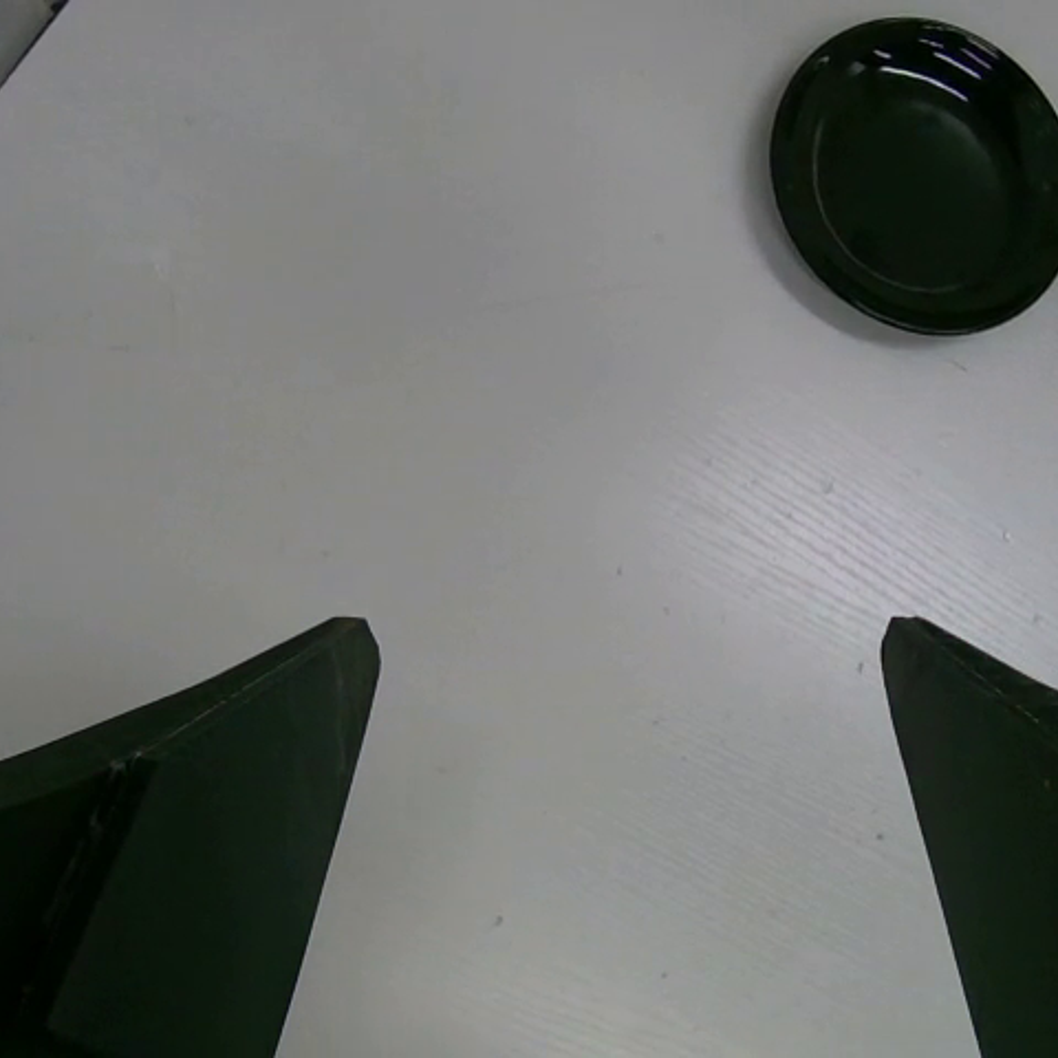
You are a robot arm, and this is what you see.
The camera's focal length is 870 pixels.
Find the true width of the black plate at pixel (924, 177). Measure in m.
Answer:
roughly 0.148 m
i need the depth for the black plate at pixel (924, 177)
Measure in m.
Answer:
It's roughly 0.395 m from the lens.
